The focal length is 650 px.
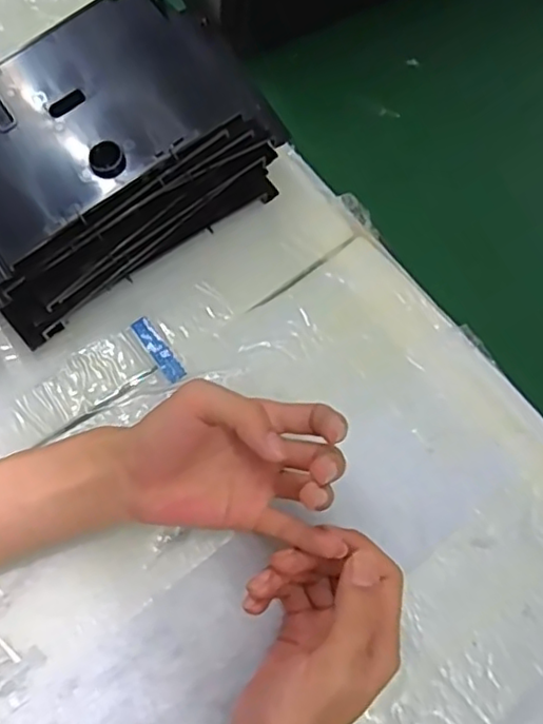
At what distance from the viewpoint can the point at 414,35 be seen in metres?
0.65

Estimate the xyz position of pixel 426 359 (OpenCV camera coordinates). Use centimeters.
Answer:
(9.7, -0.1, 43.8)

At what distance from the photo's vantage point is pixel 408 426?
42.5cm

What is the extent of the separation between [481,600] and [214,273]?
0.26 metres

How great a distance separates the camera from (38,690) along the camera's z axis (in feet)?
1.16

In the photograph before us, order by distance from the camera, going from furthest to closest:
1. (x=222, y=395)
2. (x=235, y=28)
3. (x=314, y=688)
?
(x=235, y=28) > (x=222, y=395) > (x=314, y=688)

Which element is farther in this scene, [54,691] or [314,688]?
[54,691]

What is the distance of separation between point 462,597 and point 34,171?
1.158 feet

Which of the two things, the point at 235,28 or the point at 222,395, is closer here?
the point at 222,395

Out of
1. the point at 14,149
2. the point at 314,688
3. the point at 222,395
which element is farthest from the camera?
the point at 14,149

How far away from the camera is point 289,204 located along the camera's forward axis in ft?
1.53

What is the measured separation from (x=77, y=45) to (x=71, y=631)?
1.152ft

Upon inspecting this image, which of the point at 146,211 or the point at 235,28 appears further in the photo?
the point at 235,28

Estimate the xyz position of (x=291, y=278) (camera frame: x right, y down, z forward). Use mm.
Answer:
(10, -56, 450)

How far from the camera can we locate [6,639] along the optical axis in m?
0.36

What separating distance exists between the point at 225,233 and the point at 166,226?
50 millimetres

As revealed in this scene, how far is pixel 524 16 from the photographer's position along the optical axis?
0.66 meters

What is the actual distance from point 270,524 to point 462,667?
0.460 ft

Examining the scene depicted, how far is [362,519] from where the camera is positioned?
0.40m

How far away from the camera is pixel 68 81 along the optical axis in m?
0.39

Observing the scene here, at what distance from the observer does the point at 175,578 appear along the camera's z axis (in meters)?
0.38

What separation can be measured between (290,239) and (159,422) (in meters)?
0.18

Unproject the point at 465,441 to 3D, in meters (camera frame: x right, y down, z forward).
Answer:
(0.118, 0.050, 0.426)
